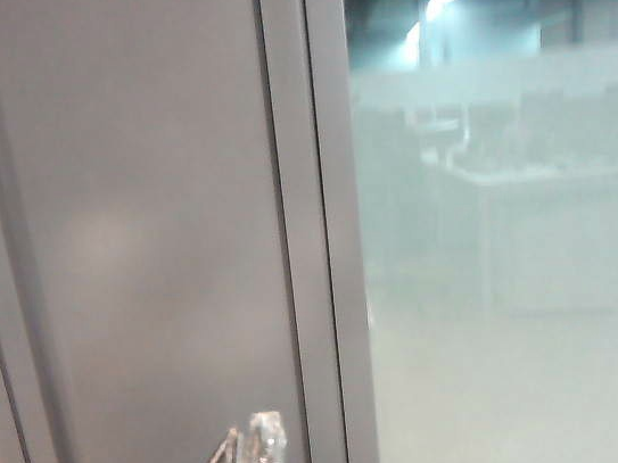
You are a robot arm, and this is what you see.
Verify: the point at (412, 348) has smaller depth from the camera than the vertical frame strip at pixel (307, 240).
No.
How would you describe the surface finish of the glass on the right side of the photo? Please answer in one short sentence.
Most of the glass has a hazy, frosted finish.
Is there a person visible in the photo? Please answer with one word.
No
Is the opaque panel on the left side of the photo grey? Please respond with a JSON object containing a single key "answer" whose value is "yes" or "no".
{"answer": "yes"}
